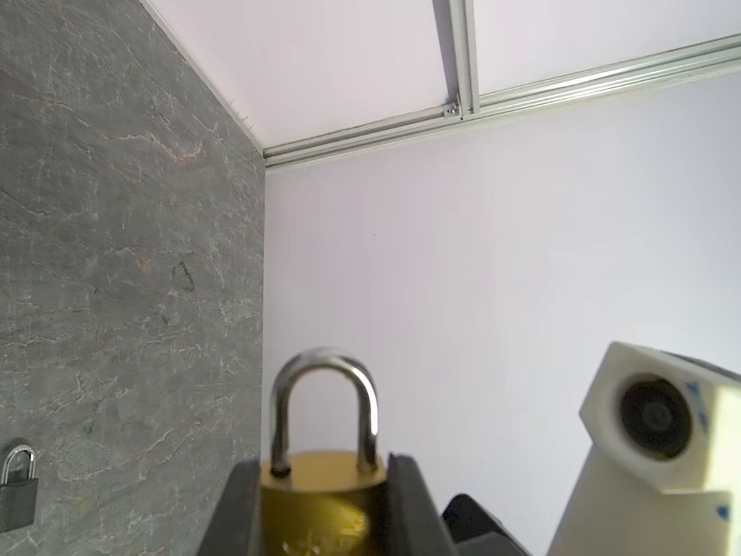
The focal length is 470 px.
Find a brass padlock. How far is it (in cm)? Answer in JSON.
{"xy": [325, 492], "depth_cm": 8.0}
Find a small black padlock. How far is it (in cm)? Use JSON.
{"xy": [14, 494], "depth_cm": 33.0}
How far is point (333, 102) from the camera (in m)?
0.843
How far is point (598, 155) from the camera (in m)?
0.763
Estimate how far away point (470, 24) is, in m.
0.651
